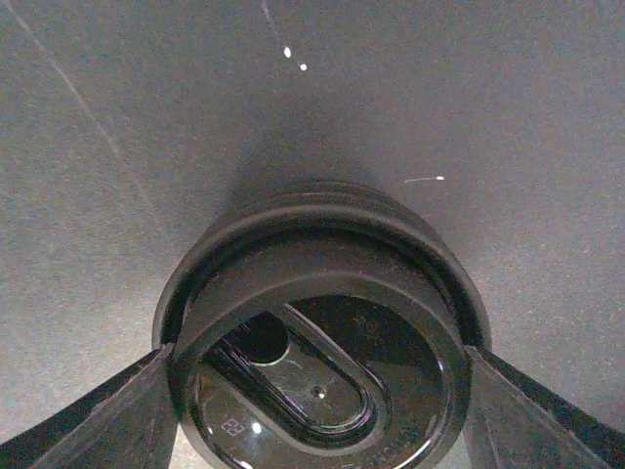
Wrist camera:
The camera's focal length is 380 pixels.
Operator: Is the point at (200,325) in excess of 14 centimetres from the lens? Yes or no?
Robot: No.
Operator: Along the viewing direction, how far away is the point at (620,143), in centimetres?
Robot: About 13.5 centimetres.
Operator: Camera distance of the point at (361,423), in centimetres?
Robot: About 10.1 centimetres.
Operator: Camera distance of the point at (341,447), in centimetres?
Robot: About 10.1 centimetres.
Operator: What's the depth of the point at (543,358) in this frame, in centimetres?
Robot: About 15.0 centimetres.
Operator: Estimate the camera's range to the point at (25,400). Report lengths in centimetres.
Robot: About 14.7 centimetres.
